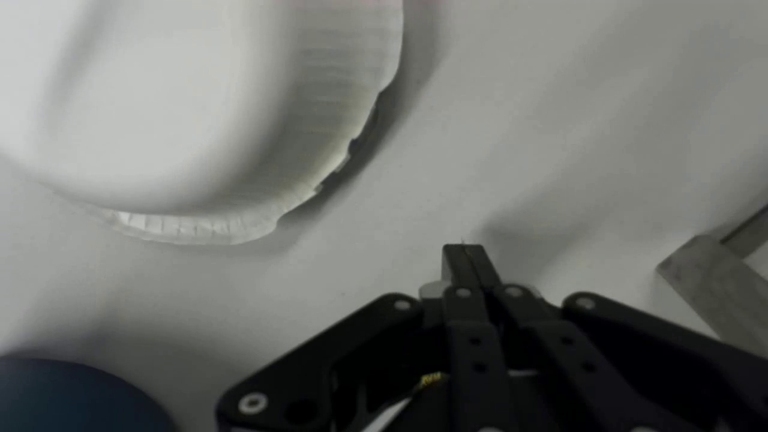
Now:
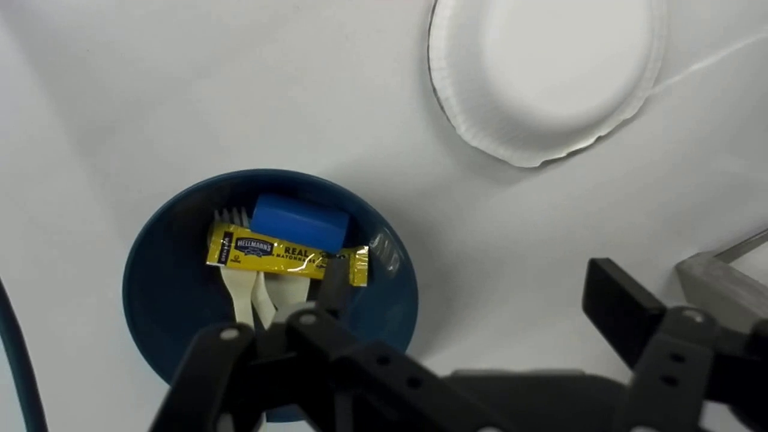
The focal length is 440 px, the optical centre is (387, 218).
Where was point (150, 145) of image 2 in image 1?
out of view
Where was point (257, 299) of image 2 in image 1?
out of view
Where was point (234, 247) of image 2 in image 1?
out of view
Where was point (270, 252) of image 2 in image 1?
out of view
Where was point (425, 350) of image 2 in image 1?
out of view
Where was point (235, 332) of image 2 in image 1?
on the gripper
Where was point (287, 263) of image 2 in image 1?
out of view
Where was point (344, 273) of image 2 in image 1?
on the gripper
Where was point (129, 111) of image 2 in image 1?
out of view
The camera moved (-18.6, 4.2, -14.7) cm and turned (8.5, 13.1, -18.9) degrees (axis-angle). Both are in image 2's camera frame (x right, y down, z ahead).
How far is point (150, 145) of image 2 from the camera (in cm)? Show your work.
In image 1: out of view, so can't triangulate
Estimated depth ≈ 29.3 cm
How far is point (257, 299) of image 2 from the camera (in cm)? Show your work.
In image 1: out of view, so can't triangulate
Estimated depth ≈ 31.3 cm
